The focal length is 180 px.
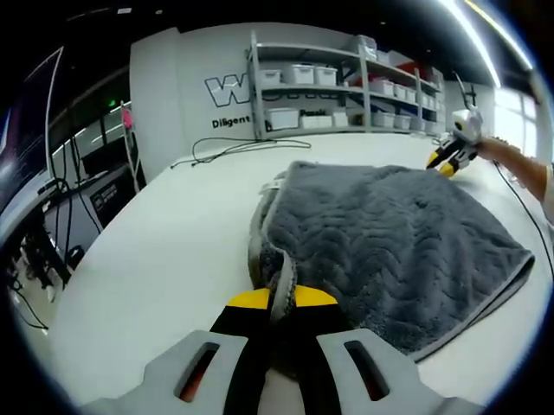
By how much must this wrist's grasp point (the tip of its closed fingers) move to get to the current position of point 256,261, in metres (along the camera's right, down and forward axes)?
(-0.014, -0.013, 0.000)

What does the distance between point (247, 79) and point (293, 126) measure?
3.294 ft

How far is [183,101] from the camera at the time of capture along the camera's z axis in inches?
76.63

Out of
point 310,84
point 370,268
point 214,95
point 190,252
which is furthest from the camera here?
point 214,95

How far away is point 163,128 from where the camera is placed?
6.229 feet

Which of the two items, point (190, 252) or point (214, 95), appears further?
point (214, 95)

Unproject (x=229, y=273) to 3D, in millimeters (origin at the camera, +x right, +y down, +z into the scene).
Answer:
(-44, 57, 148)

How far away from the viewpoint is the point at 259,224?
17.4 centimetres

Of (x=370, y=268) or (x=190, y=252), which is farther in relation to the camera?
(x=190, y=252)

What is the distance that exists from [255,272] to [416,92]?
405.3cm

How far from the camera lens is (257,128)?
2.31 metres

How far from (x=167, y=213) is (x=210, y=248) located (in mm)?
148

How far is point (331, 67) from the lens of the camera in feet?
7.44

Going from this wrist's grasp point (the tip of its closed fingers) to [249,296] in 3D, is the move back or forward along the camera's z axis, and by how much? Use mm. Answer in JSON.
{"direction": "back", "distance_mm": 30}

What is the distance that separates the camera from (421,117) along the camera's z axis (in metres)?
2.43

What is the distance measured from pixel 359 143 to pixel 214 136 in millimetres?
2189

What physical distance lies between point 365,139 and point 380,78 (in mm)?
3059

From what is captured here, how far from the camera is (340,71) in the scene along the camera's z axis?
7.645ft

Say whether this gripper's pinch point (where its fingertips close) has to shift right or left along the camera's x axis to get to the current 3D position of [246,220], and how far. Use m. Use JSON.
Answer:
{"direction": "left", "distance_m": 0.040}

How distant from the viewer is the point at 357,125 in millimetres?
2510

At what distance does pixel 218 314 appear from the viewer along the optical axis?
11.1 centimetres

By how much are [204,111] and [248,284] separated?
8.644ft

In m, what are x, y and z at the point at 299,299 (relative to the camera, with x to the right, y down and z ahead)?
(0.011, 0.050, 0.090)

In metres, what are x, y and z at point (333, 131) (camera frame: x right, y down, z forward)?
(0.765, -1.086, 2.403)

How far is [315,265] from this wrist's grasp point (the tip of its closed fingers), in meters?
0.03

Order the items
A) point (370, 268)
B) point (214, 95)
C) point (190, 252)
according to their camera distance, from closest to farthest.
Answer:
1. point (370, 268)
2. point (190, 252)
3. point (214, 95)
